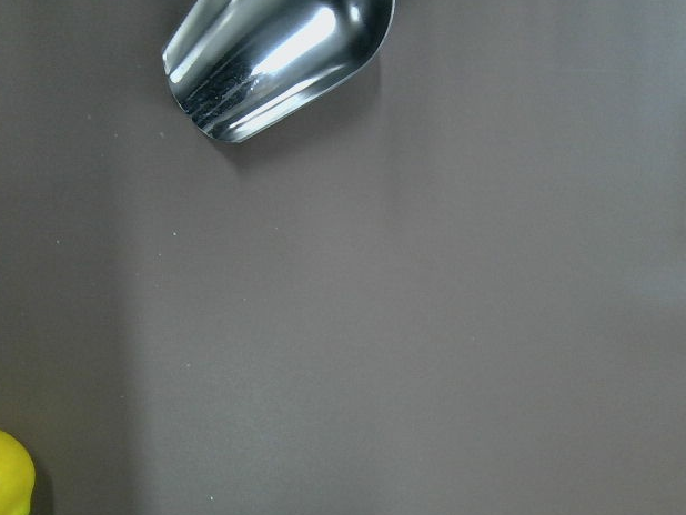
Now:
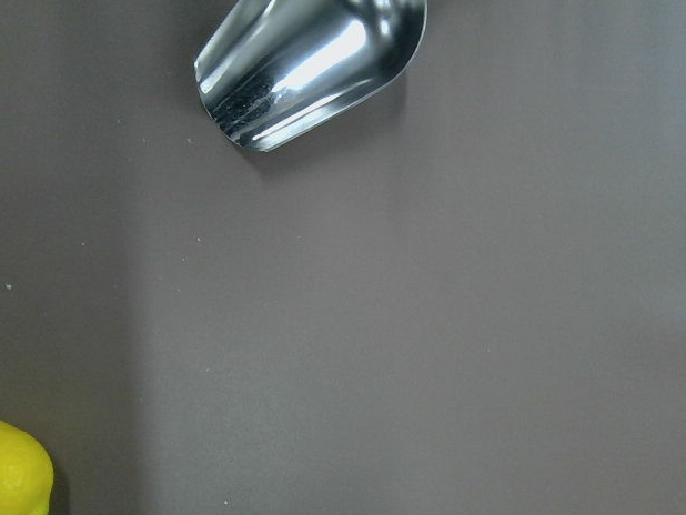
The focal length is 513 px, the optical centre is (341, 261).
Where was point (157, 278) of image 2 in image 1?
[133, 273]
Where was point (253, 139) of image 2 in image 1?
[226, 130]
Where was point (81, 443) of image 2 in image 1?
[63, 442]
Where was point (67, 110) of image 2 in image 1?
[36, 106]
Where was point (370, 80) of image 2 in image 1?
[343, 66]
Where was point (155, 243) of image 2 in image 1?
[131, 239]
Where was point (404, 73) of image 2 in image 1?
[377, 59]
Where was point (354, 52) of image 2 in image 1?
[326, 37]
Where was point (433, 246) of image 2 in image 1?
[414, 235]
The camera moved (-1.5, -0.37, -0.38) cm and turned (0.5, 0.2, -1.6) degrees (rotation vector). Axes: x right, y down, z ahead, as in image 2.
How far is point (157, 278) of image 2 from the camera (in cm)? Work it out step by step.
Same point in image 1: (133, 273)
Lens distortion: small
Without the rotation = (133, 273) rotated by (-0.5, -0.2, 1.6) degrees = (131, 272)
Parallax in x = 131 - 157 = -26 px
Pixels from centre = 131 - 341 = -210 px
Depth = (focal length × move right - pixels from centre × move ahead) / parallax = (513 × (-1.5) - (-210) × (-0.38)) / (-26) = (-769.5 - 79.8) / (-26) = -849.3 / (-26) = 32.7 cm
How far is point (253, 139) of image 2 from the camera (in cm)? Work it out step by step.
Same point in image 1: (226, 130)
Lens distortion: small
Without the rotation = (226, 130) rotated by (-0.5, -0.2, 1.6) degrees = (228, 131)
Parallax in x = 228 - 253 = -25 px
Pixels from centre = 228 - 341 = -113 px
Depth = (focal length × move right - pixels from centre × move ahead) / parallax = (513 × (-1.5) - (-113) × (-0.38)) / (-25) = (-769.5 - 42.94) / (-25) = -812.44 / (-25) = 32.5 cm
